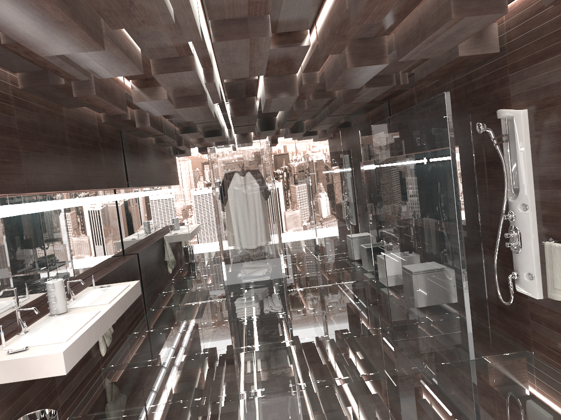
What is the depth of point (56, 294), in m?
3.564
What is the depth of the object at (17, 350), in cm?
279.2
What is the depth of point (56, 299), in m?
3.565
